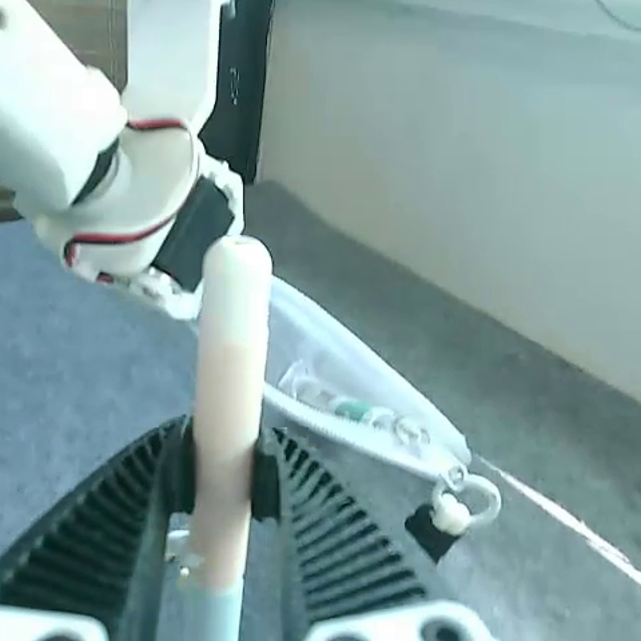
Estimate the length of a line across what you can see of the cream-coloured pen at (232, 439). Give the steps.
Real span ≈ 1.2 cm
Edge pixels: (193, 436), (257, 441)
Span in the image = √((257 − 193)² + (441 − 436)²) = 64 px
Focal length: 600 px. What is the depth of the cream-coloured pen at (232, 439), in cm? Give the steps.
Distance = focal length × real span / span in the image = 600 × 1.2 / 64 = 11.2 cm
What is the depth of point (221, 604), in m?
0.124
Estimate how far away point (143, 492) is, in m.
0.102
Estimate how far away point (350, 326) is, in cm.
51.2
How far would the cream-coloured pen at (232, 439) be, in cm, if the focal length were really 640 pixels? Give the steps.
Distance = focal length × real span / span in the image = 640 × 1.2 / 64 = 12.0 cm
